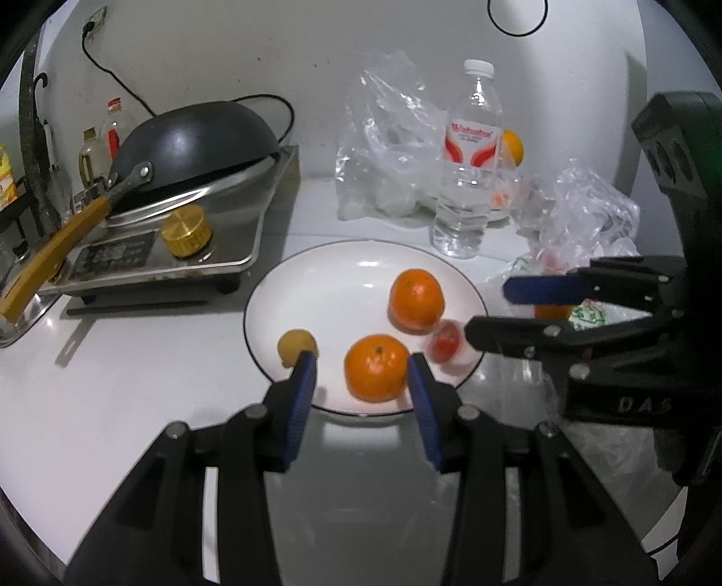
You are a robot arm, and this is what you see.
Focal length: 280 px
The spot at (x=367, y=166) and the spot at (x=588, y=354): which of them is farther from the lens? spot at (x=367, y=166)
How much distance separates the camera from the spot at (x=365, y=266) (cm)? Just the number. 25.8
what is distance between the spot at (x=278, y=94) and the spot at (x=405, y=194)
I need it in cm. Just the number. 36.7
